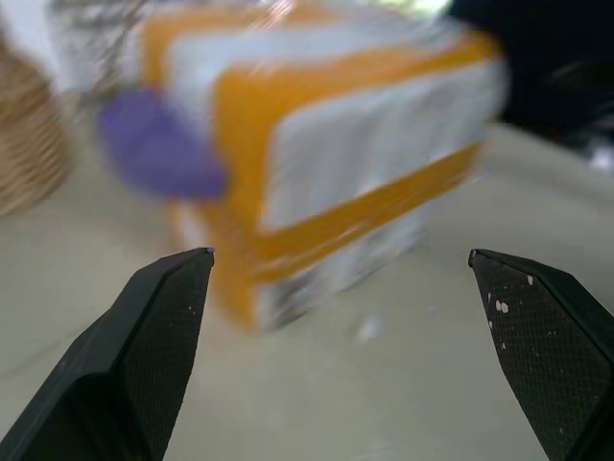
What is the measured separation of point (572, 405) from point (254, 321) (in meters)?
0.243

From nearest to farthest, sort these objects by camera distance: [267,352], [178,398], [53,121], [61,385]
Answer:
[61,385], [178,398], [267,352], [53,121]

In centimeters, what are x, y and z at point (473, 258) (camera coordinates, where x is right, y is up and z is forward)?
(4.4, -0.7, 10.0)

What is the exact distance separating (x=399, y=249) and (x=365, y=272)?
4.3cm

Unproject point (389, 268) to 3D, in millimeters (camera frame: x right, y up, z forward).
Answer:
(76, -33, 352)

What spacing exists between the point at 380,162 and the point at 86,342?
0.189 meters

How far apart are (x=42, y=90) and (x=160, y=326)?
1.194ft

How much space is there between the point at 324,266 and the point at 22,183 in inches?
11.69

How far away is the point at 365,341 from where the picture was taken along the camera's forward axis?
0.293 m

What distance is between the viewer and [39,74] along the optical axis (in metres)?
0.332

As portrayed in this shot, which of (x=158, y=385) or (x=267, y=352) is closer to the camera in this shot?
(x=158, y=385)

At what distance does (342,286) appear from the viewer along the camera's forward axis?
0.329 m

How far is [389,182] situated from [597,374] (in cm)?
19.7

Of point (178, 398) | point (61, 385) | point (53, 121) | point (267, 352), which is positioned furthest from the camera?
point (53, 121)

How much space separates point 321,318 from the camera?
303mm

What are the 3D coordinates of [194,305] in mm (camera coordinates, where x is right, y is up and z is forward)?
(-26, -17, 89)

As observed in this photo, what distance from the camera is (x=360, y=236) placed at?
0.918 ft

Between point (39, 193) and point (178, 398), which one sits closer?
point (178, 398)

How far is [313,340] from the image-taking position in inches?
11.32

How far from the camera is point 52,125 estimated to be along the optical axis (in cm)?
35.0

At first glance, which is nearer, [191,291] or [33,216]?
[191,291]

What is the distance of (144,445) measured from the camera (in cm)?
6.3

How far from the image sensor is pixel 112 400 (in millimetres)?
57
